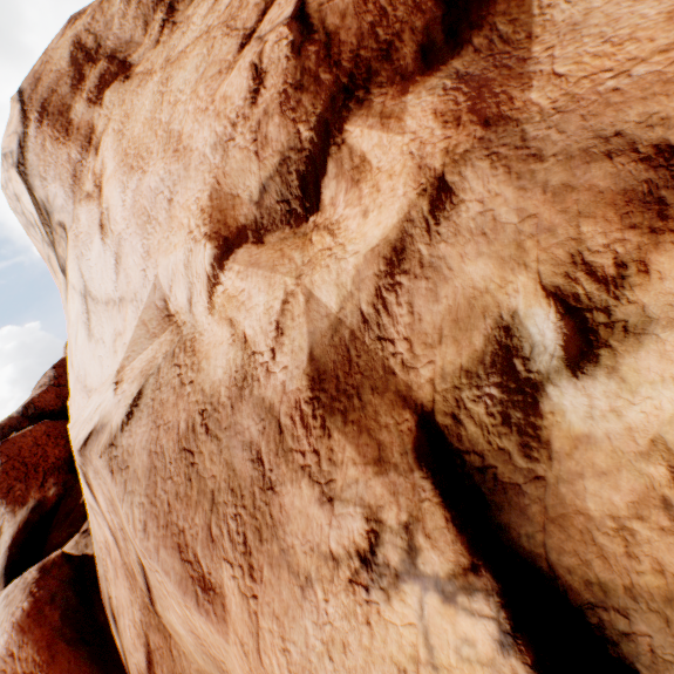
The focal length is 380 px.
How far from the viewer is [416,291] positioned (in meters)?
2.30

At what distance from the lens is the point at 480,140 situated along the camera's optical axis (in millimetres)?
2236

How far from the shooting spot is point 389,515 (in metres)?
2.22

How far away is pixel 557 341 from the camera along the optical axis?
200 cm

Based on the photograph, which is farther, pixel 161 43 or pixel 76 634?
pixel 161 43

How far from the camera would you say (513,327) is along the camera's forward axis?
2.09m

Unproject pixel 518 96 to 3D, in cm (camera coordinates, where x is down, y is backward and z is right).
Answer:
(-148, -227, 112)

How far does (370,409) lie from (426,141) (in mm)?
1823

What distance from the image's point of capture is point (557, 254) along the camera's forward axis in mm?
1874

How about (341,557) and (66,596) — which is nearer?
(341,557)

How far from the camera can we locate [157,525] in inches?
126

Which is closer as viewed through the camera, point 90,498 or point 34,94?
point 90,498

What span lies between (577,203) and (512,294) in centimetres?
52

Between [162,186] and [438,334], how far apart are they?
3628mm

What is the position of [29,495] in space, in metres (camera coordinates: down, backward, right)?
(4.13, -9.88, -8.04)

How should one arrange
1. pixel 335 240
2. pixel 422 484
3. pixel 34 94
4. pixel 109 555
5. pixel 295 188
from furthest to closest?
1. pixel 34 94
2. pixel 109 555
3. pixel 295 188
4. pixel 335 240
5. pixel 422 484

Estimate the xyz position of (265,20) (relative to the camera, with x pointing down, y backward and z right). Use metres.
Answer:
(-3.38, -3.88, -0.76)

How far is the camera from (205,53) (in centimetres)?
441

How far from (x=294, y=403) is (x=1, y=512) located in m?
11.4

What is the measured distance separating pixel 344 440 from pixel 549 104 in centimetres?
233

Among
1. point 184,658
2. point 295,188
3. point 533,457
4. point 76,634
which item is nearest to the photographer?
point 533,457

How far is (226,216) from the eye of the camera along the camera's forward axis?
349cm

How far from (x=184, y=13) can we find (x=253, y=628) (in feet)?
27.7
